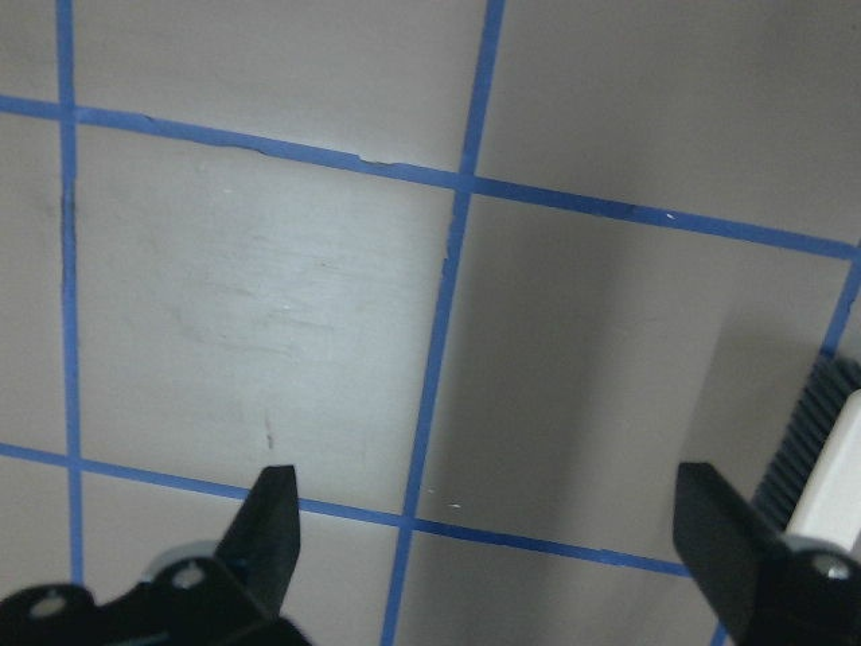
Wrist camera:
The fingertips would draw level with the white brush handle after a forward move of 194 millimetres.
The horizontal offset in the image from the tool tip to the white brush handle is 211 millimetres to the right.
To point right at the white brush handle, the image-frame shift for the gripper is down.
